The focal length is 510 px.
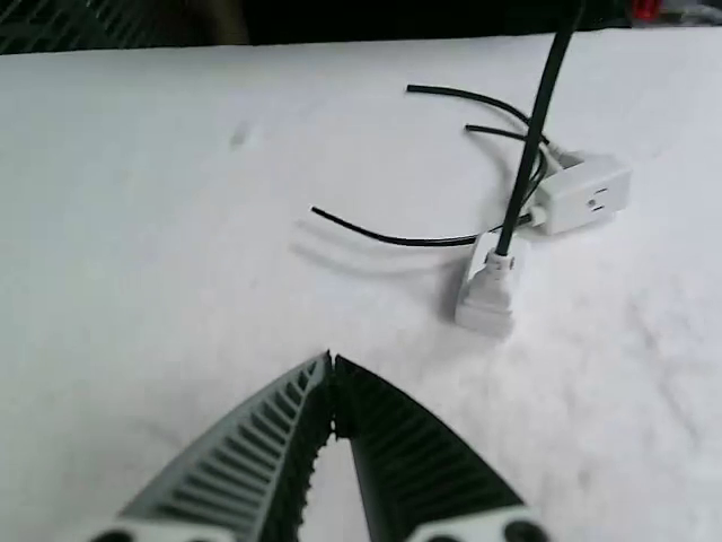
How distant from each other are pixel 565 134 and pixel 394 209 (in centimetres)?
12.9

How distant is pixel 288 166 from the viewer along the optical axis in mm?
343

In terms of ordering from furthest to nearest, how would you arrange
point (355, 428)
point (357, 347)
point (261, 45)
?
point (261, 45) > point (357, 347) > point (355, 428)

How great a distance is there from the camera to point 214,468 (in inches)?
3.49

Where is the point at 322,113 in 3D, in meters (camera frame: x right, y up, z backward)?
(-0.029, 0.115, -0.374)

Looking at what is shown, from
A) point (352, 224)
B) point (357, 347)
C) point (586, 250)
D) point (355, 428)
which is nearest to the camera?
point (355, 428)

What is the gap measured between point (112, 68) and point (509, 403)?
0.413 metres

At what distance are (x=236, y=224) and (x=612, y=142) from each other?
24.5cm

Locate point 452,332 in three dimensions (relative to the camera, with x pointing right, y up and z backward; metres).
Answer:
(0.047, -0.031, -0.260)

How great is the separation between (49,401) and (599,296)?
28.4 cm

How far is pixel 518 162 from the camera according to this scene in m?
0.327

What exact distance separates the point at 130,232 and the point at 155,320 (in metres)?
0.073

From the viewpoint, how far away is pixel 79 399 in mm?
254

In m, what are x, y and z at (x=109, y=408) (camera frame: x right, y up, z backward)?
(-0.123, -0.067, -0.250)

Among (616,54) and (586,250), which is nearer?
(586,250)

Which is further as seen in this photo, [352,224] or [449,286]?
[352,224]

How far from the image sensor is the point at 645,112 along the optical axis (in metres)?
0.343

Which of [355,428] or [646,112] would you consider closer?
[355,428]

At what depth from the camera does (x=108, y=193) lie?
34.2 cm

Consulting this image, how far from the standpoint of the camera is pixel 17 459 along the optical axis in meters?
0.238

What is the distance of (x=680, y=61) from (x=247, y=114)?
1.052 feet

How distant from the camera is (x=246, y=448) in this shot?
0.093 meters

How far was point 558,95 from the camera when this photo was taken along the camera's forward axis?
36.1 centimetres
